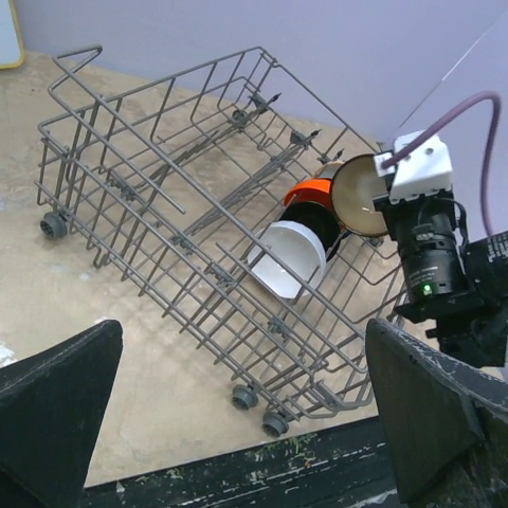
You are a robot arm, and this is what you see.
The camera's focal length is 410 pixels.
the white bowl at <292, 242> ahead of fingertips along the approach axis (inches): 13.0
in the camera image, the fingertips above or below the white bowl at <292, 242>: below
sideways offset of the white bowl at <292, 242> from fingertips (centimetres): right: 4.9
